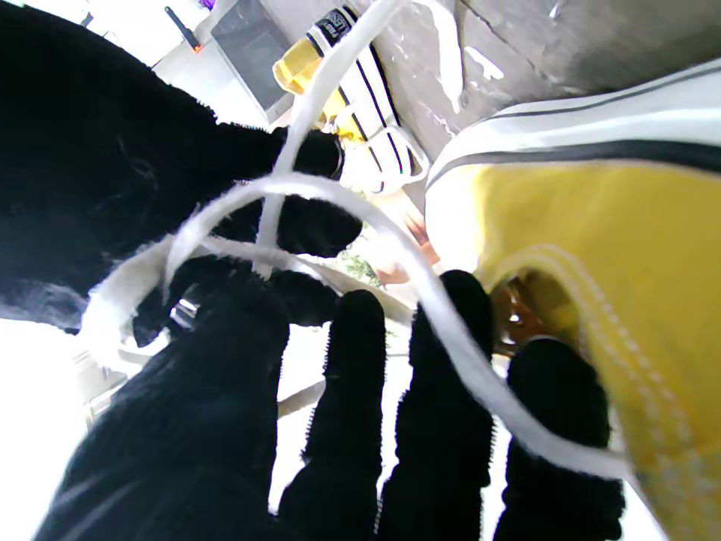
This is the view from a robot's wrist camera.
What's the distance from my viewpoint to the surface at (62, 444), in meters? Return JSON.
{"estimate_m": 0.656}
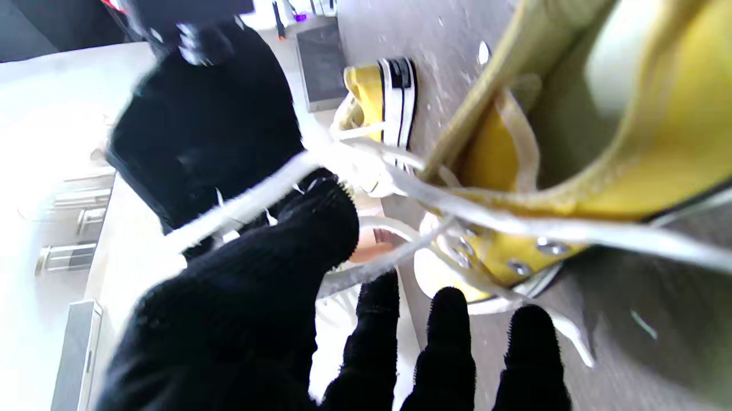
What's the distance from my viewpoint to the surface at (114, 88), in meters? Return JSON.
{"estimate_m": 0.743}
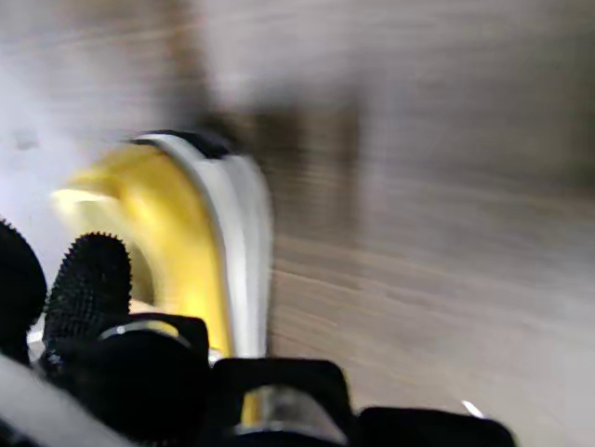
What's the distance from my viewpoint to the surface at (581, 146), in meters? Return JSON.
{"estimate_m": 0.136}
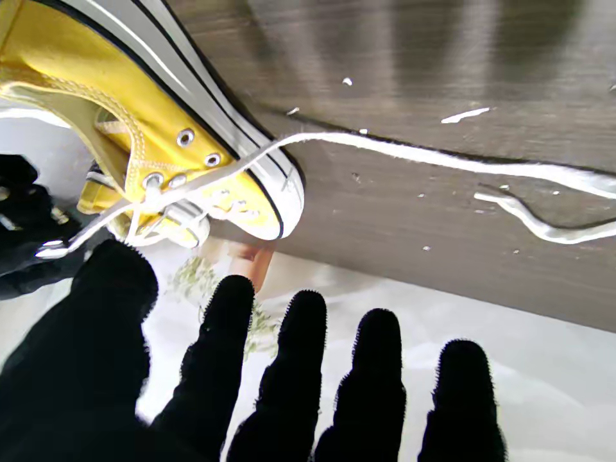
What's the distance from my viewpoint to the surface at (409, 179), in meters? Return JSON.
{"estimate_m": 0.251}
